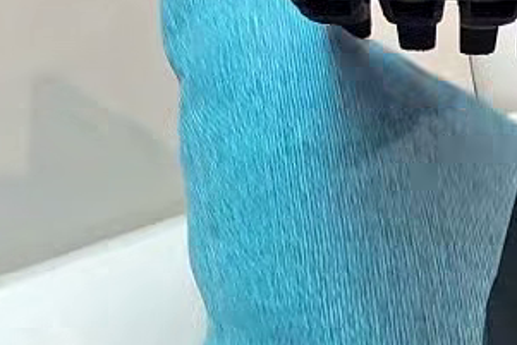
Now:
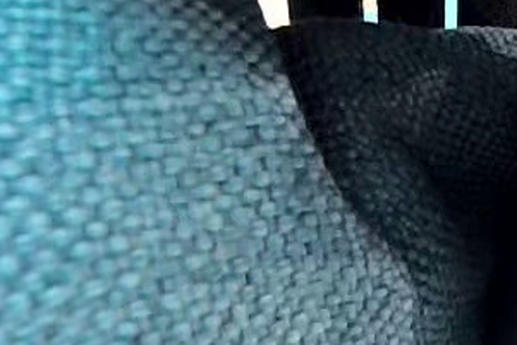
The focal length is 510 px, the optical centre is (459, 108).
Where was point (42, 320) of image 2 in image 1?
out of view
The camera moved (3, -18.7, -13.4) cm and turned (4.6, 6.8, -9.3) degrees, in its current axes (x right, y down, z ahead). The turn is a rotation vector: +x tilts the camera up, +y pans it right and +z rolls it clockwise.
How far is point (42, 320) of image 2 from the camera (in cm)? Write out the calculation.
In image 1: out of view, so can't triangulate
Estimated depth ≈ 4.1 cm
